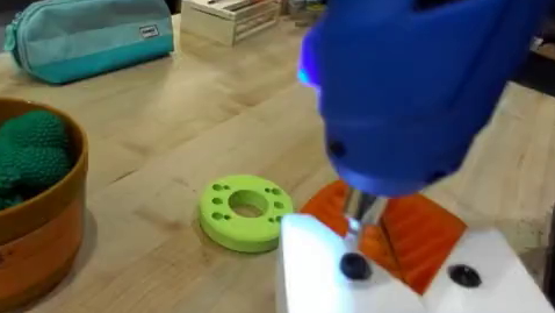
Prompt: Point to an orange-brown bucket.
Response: (x=69, y=182)

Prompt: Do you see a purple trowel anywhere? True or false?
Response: False

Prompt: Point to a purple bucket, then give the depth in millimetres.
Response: I can't find the purple bucket in this picture.

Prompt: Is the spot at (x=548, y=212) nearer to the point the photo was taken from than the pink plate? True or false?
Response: This photo doesn't show any pink plate.

